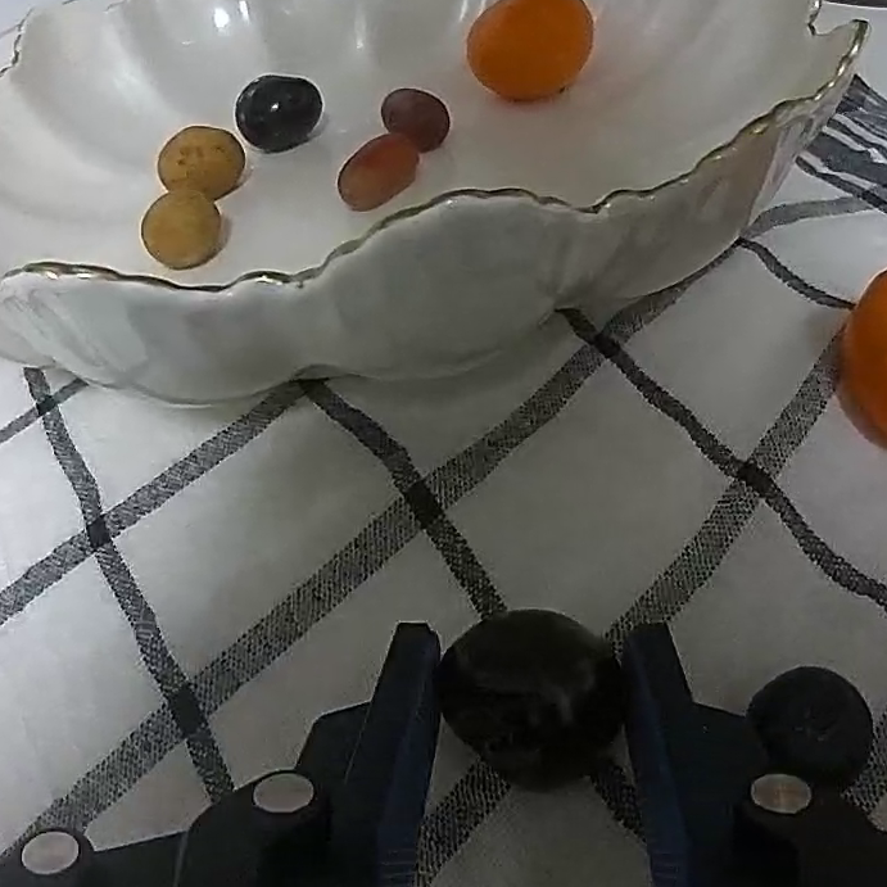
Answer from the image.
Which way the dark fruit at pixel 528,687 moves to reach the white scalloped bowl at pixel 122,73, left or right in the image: left.
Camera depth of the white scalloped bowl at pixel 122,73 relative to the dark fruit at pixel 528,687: farther.
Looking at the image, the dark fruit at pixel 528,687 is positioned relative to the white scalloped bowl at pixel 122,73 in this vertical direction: down.
